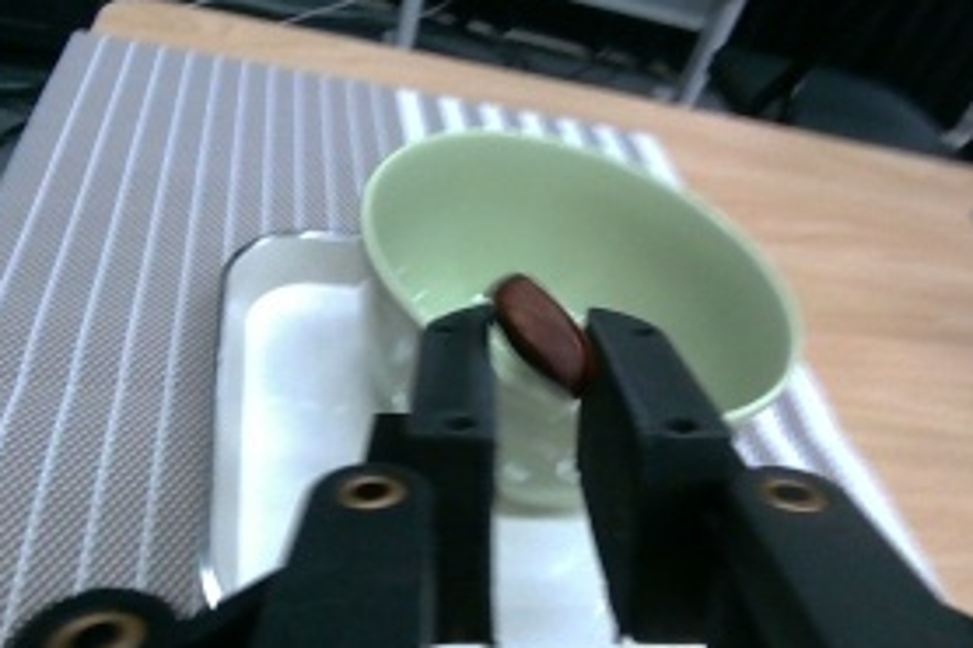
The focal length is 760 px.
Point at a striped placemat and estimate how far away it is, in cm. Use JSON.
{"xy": [29, 495], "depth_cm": 18.5}
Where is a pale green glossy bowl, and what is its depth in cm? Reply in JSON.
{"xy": [488, 201], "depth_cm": 24.1}
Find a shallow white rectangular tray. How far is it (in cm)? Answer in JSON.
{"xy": [299, 404], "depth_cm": 22.6}
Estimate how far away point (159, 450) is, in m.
0.203
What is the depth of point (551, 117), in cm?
42.1
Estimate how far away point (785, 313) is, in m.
0.205
